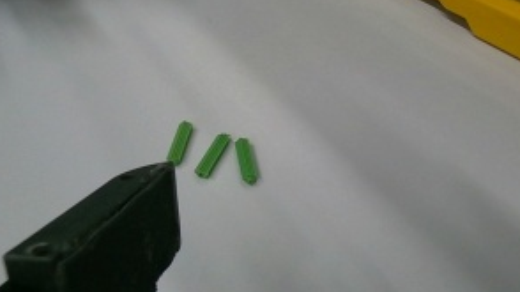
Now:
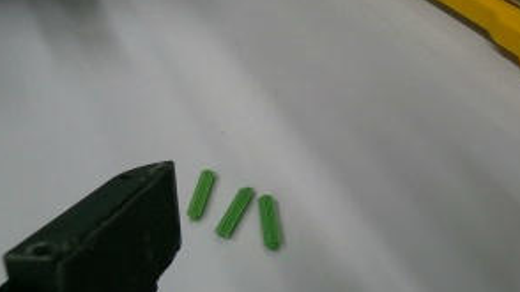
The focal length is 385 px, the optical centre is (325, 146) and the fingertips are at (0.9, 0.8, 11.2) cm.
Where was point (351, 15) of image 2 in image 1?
out of view
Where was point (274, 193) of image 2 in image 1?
[250, 137]
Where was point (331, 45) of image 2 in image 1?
[298, 19]
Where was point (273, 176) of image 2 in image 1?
[248, 123]
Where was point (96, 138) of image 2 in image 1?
[74, 106]
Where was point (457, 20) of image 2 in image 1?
out of view
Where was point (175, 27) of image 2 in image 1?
[150, 9]
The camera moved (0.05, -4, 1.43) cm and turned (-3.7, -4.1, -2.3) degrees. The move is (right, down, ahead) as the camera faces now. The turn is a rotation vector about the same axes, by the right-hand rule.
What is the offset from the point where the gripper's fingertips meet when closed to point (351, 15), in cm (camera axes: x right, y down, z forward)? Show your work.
In image 1: out of view, so can't triangulate
Depth by eye ≈ 25.6 cm
Right of the camera = (x − centre x) × depth / focal length = (351 − 325) × 25.6 / 385 = 1.7 cm
Down from the camera = (y − centre y) × depth / focal length = (15 − 146) × 25.6 / 385 = -8.7 cm
From the fingertips = (right, down, depth) − fingertips = (1.7, -8.7, 25.6) − (0.9, 0.8, 11.2) = (0.8, -9.5, 14.4) cm
Between the fingers? no
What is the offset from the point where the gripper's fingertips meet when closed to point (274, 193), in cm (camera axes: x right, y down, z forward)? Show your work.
In image 1: (250, 137)
Lens distortion: small
Corrected for the turn = (250, 137) rotated by (3.7, 4.1, 2.3) degrees = (279, 110)
Shift in y = 110 − 193 = -83 px
Pixels from centre = 110 − 146 = -36 px
Depth = (focal length × move down − pixels from centre × move ahead) / shift = (385 × (-4) − (-36) × 1.43) / (-83) = (-1540 − (-51.48)) / (-83) = -1488.52 / (-83) = 17.9 cm
Right of the camera = (x − centre x) × depth / focal length = (274 − 325) × 17.9 / 385 = -2.4 cm
Down from the camera = (y − centre y) × depth / focal length = (193 − 146) × 17.9 / 385 = 2.2 cm
From the fingertips = (right, down, depth) − fingertips = (-2.4, 2.2, 17.9) − (0.9, 0.8, 11.2) = (-3.3, 1.4, 6.7) cm
Between the fingers? no
